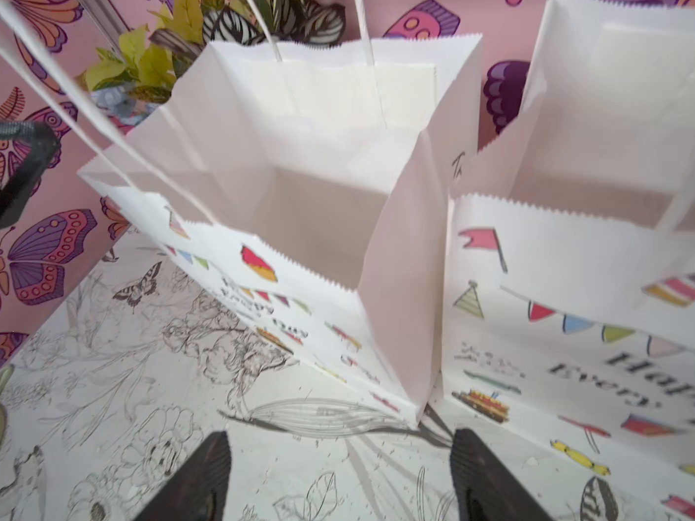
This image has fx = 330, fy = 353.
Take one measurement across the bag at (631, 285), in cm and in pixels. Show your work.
True size ≈ 30.7 cm
Opposite edges: (631, 6), (631, 492)
Apparent size = 492 − 6 = 486 px
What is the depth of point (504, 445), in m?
0.299
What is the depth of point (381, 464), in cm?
31.6
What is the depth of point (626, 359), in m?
0.147
